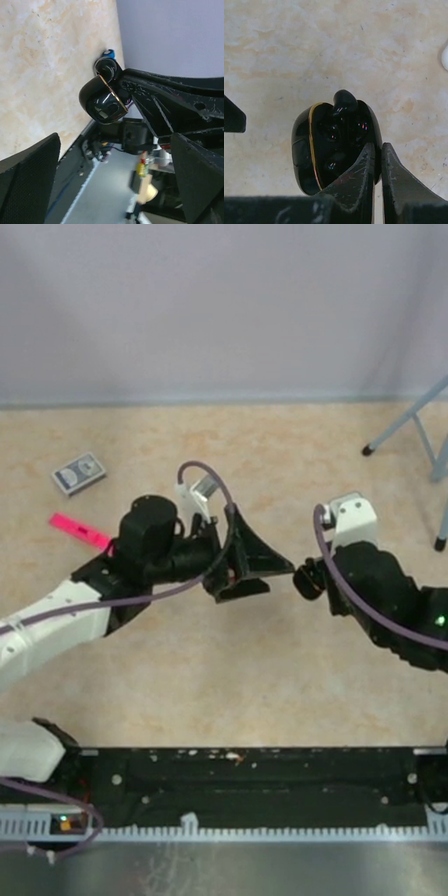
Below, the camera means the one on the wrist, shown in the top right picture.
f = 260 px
**Question:** The open charging case seen at (328,139) and the spot at pixel (403,22): distance? Tell me briefly.
**Answer:** About 263 mm.

**Question:** Let me know the depth of the open charging case seen at (328,139). Tell me briefly.
**Answer:** Roughly 150 mm from the viewpoint.

**Question:** I want the one farther from the camera, the spot at pixel (369,182) or the spot at pixel (227,40). Answer in a sentence.
**Answer:** The spot at pixel (227,40) is further.

**Question:** Looking at this photo, what's the depth of the spot at pixel (403,22)? Tell me briefly.
**Answer:** 348 mm.

**Question:** From this vantage point, how far off is the spot at pixel (417,151)? Answer in a sentence.
**Answer:** That's 315 mm.

